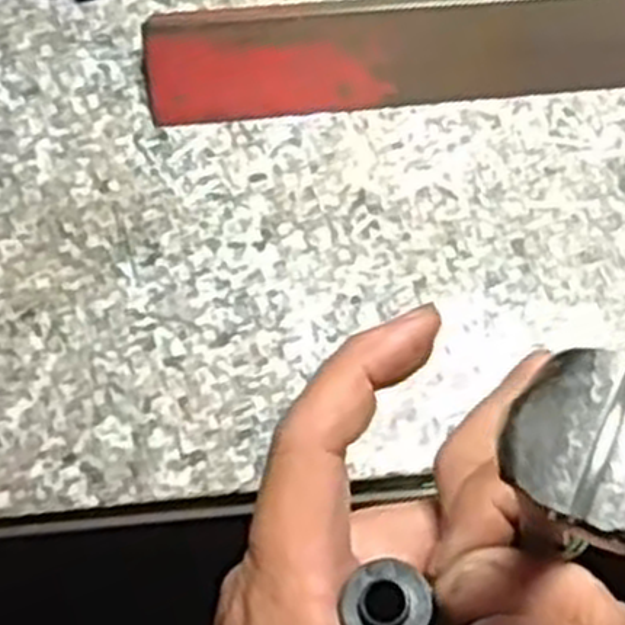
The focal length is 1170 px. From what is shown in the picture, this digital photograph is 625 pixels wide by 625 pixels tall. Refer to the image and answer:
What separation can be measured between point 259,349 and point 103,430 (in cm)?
5.5

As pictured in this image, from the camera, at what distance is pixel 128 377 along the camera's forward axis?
387mm

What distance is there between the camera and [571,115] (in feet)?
1.382

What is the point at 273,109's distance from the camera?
427 millimetres

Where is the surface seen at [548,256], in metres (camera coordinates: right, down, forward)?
(0.082, -0.019, 0.398)

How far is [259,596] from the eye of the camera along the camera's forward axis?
0.792ft

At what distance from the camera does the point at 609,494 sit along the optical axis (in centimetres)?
12.8

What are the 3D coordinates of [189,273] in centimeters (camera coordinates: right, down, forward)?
(-4.1, -1.3, 40.1)

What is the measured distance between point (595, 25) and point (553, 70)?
23mm

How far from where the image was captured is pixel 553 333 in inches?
15.15

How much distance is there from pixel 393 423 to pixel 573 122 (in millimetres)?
134

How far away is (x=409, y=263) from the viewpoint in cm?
39.9

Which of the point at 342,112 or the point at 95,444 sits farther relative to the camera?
the point at 342,112

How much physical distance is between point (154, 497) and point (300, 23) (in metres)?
0.173

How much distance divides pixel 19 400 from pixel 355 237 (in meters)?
0.122

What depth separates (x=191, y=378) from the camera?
1.266ft

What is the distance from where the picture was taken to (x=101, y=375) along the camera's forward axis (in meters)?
0.388

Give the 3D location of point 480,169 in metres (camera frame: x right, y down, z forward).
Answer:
(0.060, -0.051, 0.413)

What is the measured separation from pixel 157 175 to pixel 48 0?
0.091m
